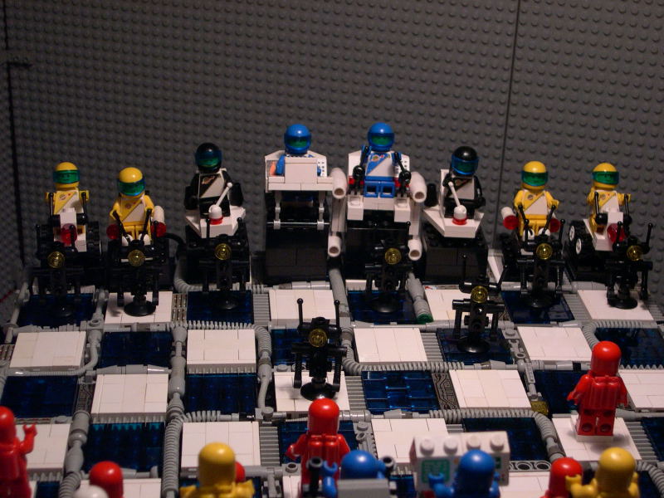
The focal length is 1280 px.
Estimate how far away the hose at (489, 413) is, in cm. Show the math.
Opposite edges: (433, 411), (561, 457)
True span ≈ 5.9 cm
Span in the image = √((561 - 433)² + (457 - 411)²) = 136 px
Depth = focal length × true span / span in the image = 1280 × 5.9 / 136 = 55.5 cm
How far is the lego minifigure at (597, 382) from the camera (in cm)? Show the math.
Opposite edges: (618, 346), (578, 435)
True span ≈ 4.1 cm
Span in the image = √((618 - 578)² + (435 - 346)²) = 98 px
Depth = focal length × true span / span in the image = 1280 × 4.1 / 98 = 53.6 cm
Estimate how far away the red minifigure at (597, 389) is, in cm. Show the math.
Opposite edges: (618, 346), (577, 435)
True span ≈ 4.1 cm
Span in the image = √((618 - 577)² + (435 - 346)²) = 98 px
Depth = focal length × true span / span in the image = 1280 × 4.1 / 98 = 53.6 cm
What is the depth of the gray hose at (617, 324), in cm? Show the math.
Opposite edges: (583, 333), (663, 324)
True span ≈ 4.0 cm
Span in the image = √((663 - 583)² + (333 - 324)²) = 81 px
Depth = focal length × true span / span in the image = 1280 × 4.0 / 81 = 63.2 cm
